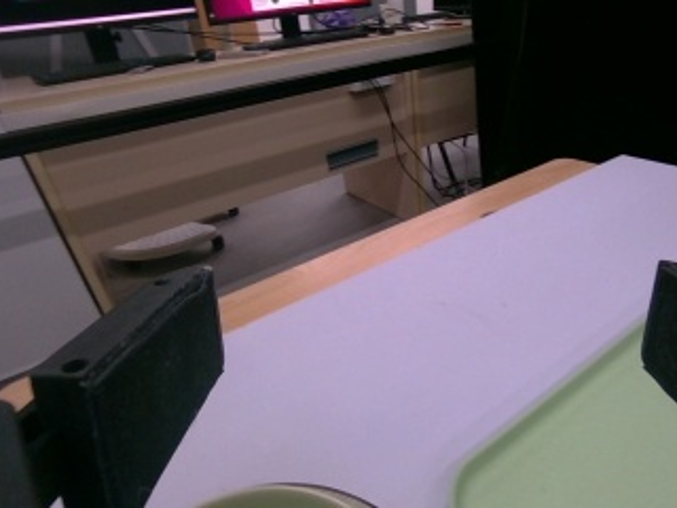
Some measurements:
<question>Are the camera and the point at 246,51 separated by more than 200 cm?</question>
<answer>no</answer>
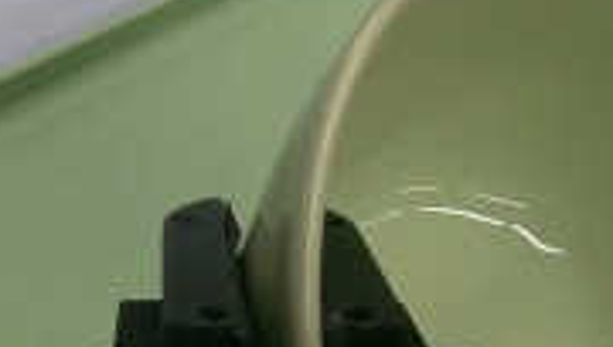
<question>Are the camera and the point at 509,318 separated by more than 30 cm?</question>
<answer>no</answer>
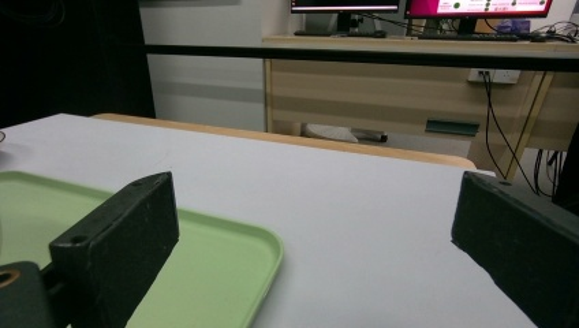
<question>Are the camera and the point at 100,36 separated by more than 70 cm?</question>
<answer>yes</answer>
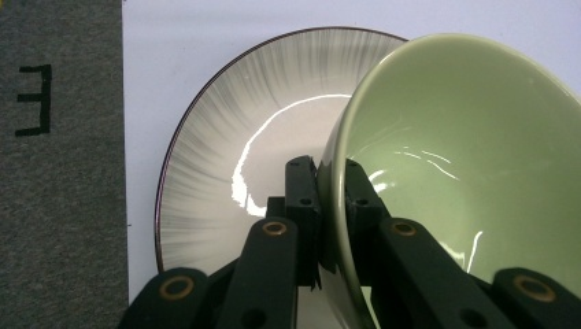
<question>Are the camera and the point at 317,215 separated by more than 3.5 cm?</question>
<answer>yes</answer>
